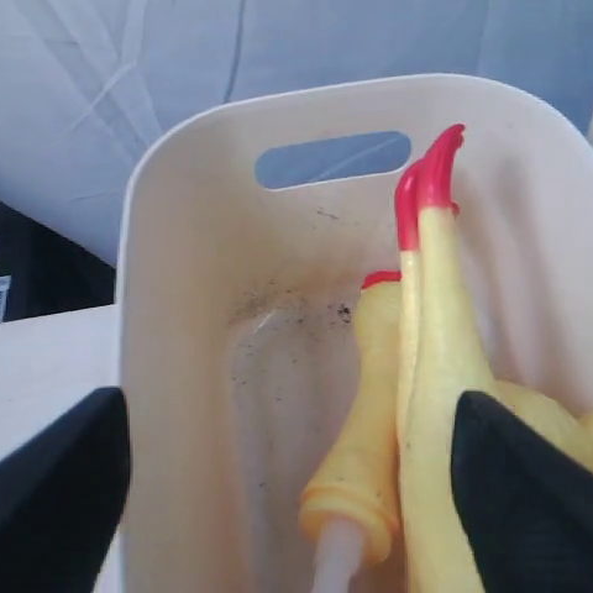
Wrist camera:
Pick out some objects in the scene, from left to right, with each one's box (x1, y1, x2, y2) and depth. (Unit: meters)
1. yellow rubber chicken: [299, 272, 402, 593], 0.228 m
2. yellow rubber chicken: [394, 161, 423, 442], 0.259 m

